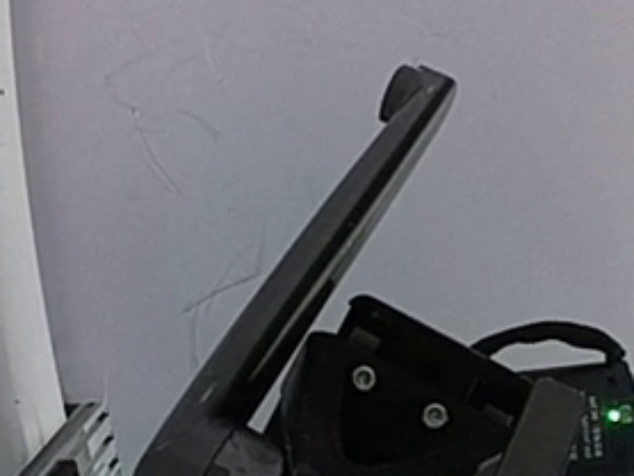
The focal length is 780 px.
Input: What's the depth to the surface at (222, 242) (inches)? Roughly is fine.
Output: The surface at (222, 242) sits about 30 in away.
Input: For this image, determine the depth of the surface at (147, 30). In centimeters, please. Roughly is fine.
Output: I'd estimate 73 cm.
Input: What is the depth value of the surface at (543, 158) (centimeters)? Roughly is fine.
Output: 72 cm.
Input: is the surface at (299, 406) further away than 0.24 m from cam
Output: nope
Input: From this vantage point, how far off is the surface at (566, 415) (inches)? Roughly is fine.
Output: I'd estimate 7 in.
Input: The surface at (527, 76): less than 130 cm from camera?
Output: yep
